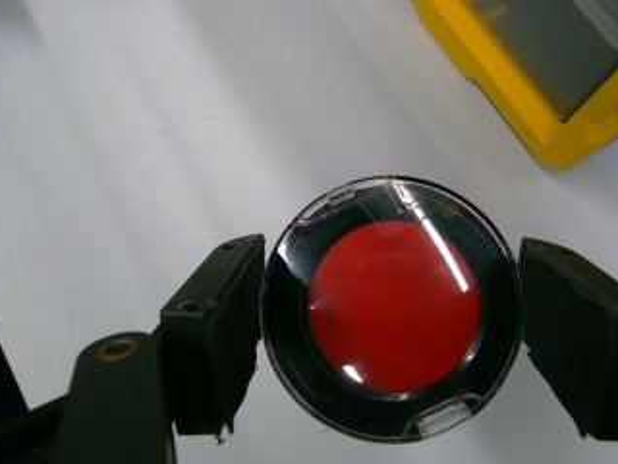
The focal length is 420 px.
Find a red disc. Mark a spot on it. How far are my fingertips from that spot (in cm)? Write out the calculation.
Where the fingertips would meet: pixel (382, 256), depth ≈ 11.2 cm
Red disc: pixel (393, 314), depth ≈ 8.2 cm
Ahead = object depth - fingertip depth = 8.2 - 11.2 = -3.0 cm
Right of the fingertips ≈ 0.0 cm
Down from the fingertips ≈ 1.0 cm
Distance = √(ahead² + right² + down²) = √((-3.0)² + 0.0² + 1.0²) = 3.2 cm
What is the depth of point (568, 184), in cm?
23.3
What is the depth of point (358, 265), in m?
0.08
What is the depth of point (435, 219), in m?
0.08
